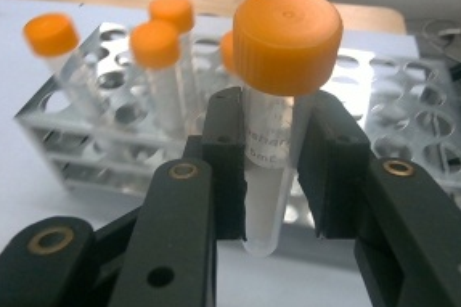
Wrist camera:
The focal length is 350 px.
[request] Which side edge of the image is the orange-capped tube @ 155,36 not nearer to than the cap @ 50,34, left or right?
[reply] left
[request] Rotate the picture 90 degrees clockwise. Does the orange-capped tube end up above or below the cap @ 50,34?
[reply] below
